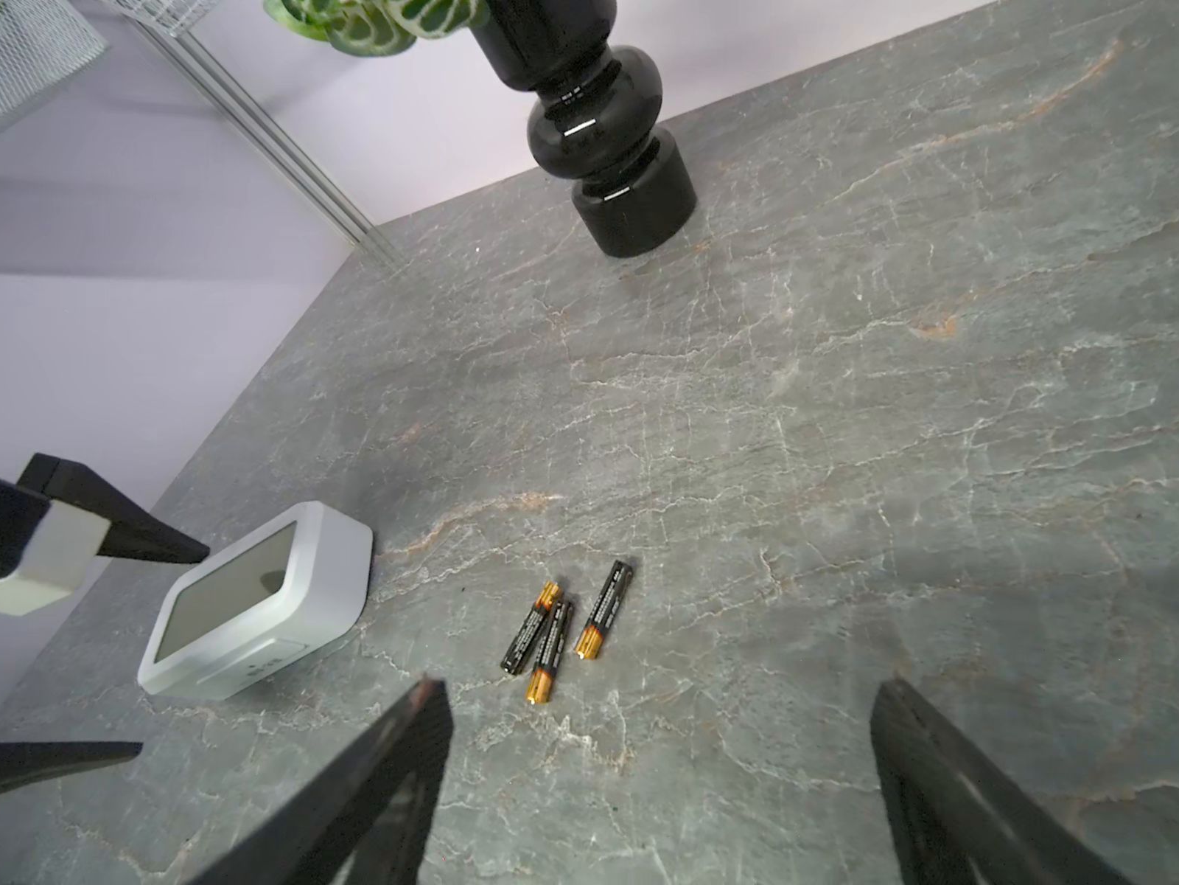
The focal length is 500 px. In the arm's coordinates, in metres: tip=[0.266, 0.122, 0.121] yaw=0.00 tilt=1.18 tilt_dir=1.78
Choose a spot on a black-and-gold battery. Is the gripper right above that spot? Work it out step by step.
Black-and-gold battery: pixel (516, 656)
Going straight down, the gripper lands at: (797, 778)
Gap right in the image: about -0.126 m
Gap up in the image: about 0.049 m
Image right, in the arm's axes = (cos(yaw), sin(yaw)) = (cos(0.00), sin(0.00)) = (1.000, 0.000)
Image up, in the arm's axes = (-sin(yaw), cos(yaw)) = (0.000, 1.000)
Move = gap right * image right + gap up * image up = -0.126 * (1.000, 0.000) + 0.049 * (0.000, 1.000) = (-0.126, 0.049) m
Goal = tip + move = (0.266, 0.122) + (-0.126, 0.049) = (0.140, 0.171) m
Length of the move = sqrt((-0.126)^2 + 0.049^2) = 0.135 m
Lined up (within 0.02 m)? 0.135 >= 0.02, so no
